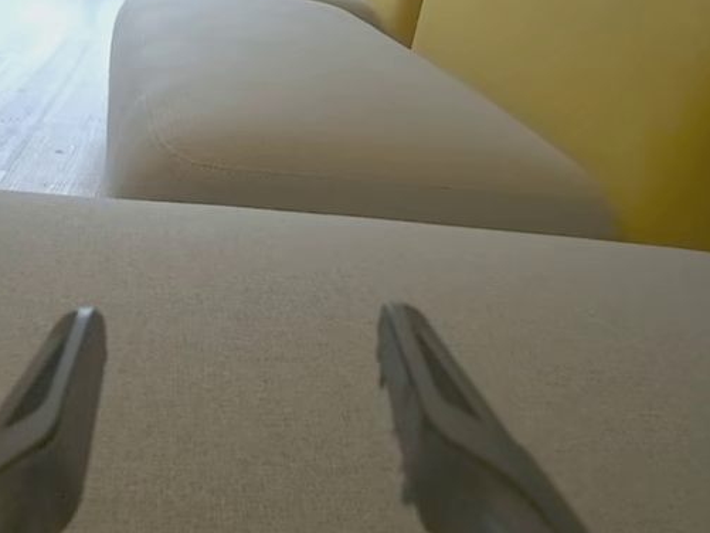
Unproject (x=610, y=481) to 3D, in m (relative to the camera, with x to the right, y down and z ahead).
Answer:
(0.107, 0.092, 0.315)

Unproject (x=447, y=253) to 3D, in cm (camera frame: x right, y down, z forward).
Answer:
(6.1, -0.9, 49.1)

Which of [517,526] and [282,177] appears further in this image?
[282,177]

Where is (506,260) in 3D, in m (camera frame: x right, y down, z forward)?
(0.102, -0.004, 0.503)

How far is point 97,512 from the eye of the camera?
23.4 cm

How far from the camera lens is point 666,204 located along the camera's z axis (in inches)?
33.37

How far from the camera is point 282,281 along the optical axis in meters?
0.398

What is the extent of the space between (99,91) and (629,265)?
1.667 m

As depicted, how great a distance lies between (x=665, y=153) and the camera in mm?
849

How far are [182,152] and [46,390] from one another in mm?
631

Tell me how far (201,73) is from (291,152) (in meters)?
0.242

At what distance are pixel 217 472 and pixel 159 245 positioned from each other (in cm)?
18.7

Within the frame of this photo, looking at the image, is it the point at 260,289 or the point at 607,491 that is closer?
the point at 607,491

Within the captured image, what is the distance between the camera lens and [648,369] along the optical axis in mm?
401

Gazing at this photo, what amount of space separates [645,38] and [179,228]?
710 millimetres

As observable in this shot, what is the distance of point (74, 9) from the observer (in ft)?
8.925

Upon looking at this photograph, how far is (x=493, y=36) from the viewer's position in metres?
1.323

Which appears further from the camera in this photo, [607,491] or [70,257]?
[70,257]

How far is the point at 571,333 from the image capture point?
0.416 m

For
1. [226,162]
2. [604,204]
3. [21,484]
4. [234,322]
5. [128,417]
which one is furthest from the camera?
[604,204]

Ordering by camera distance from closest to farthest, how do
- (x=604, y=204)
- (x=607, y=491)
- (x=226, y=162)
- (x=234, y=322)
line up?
1. (x=607, y=491)
2. (x=234, y=322)
3. (x=226, y=162)
4. (x=604, y=204)

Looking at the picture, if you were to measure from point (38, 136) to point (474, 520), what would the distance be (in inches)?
63.27

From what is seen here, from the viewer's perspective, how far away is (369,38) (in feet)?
4.376
